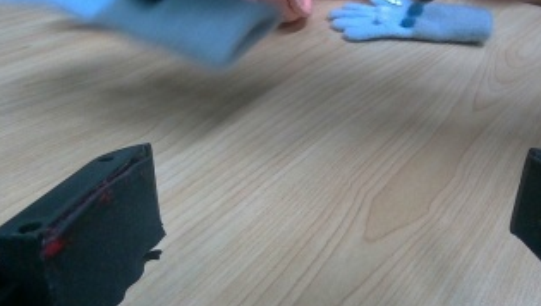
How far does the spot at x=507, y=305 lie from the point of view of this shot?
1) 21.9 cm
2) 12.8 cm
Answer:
2) 12.8 cm
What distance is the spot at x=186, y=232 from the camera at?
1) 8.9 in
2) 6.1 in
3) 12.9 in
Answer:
2) 6.1 in
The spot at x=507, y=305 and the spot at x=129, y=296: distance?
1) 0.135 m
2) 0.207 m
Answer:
1) 0.135 m
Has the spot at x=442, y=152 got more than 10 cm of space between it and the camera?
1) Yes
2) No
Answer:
1) Yes
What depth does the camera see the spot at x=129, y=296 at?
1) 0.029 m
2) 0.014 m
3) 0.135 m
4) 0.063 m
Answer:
3) 0.135 m
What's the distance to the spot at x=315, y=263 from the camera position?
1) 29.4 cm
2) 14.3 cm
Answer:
2) 14.3 cm
